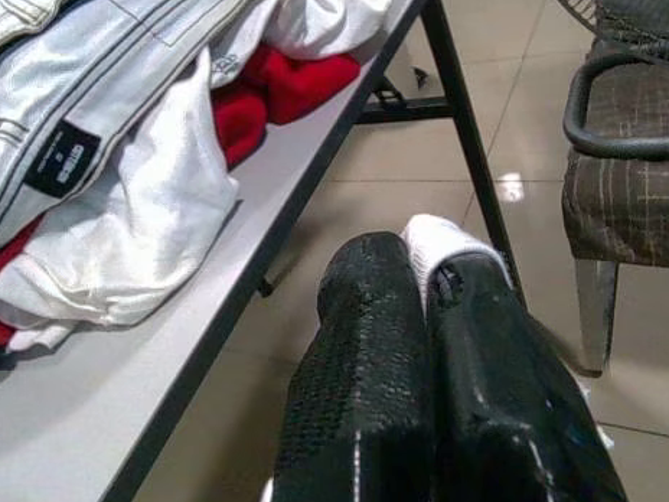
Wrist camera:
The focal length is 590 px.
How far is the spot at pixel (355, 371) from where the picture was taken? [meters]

0.06 m

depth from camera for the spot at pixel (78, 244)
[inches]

13 in

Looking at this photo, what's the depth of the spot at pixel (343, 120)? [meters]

0.40 m

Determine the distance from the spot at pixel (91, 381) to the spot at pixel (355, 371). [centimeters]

27 cm

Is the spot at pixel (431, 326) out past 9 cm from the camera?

No

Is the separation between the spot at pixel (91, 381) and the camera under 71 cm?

Yes

